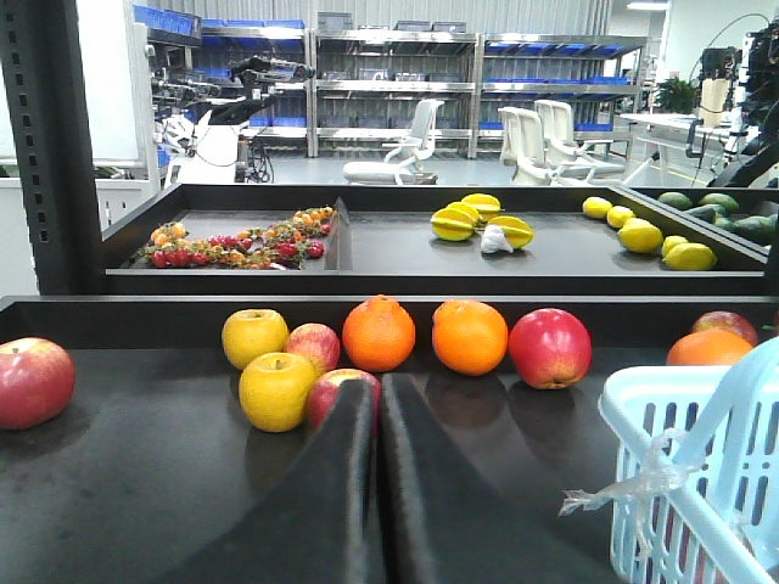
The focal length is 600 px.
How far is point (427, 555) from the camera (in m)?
0.061
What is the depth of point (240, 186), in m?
1.526
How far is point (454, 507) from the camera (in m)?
0.071
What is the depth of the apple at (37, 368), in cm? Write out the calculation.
Real span ≈ 8.6 cm
Endpoints: (37, 338), (37, 424)
Span in the image = 424 - 338 = 86 px
Distance from the camera = focal length × real span / span in the image = 600 × 8.6 / 86 = 60.0 cm
